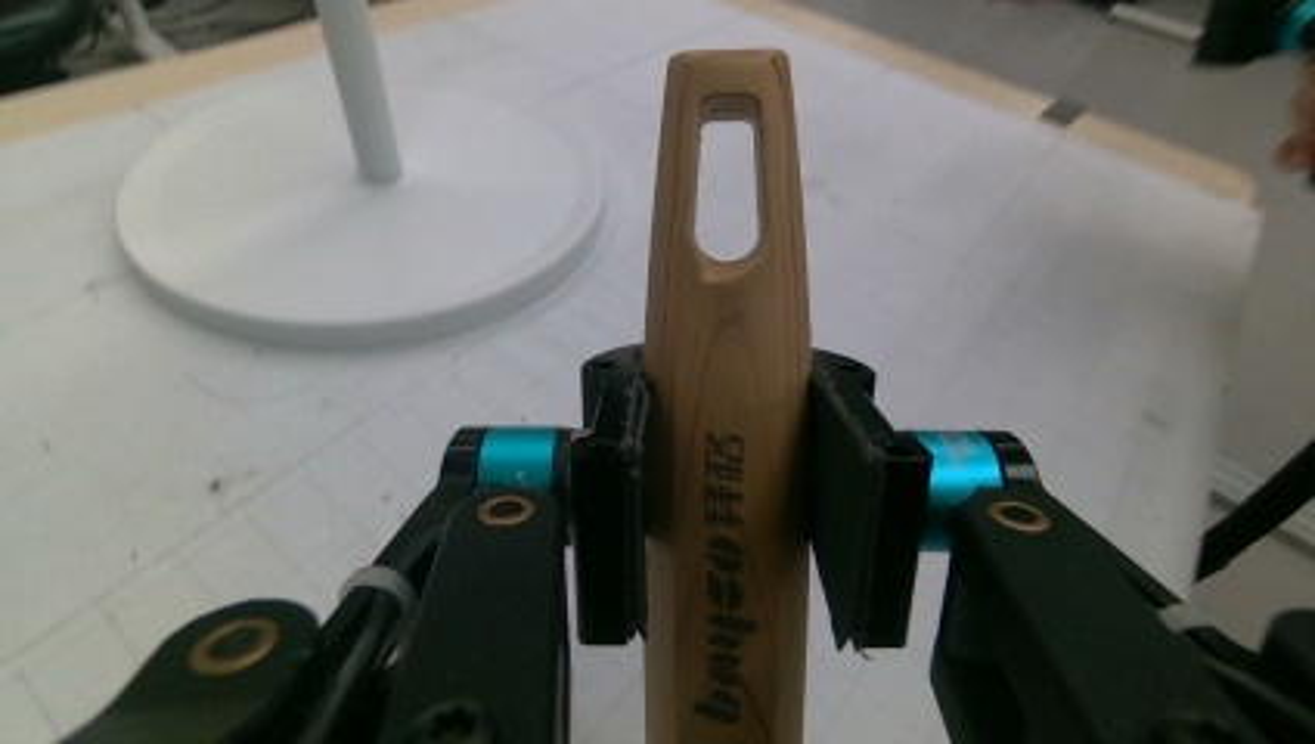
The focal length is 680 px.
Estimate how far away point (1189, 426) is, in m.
0.27
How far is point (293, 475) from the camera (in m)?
0.21
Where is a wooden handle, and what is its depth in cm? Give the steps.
Pixel: (727, 348)
Edges: (659, 396), (804, 396)
Size in pixels = 804 - 659 = 145 px
Actual size ~ 1.7 cm
Distance = focal length * actual size / size in pixels = 680 * 1.7 / 145 = 8.0 cm
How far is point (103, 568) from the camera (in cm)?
18.8
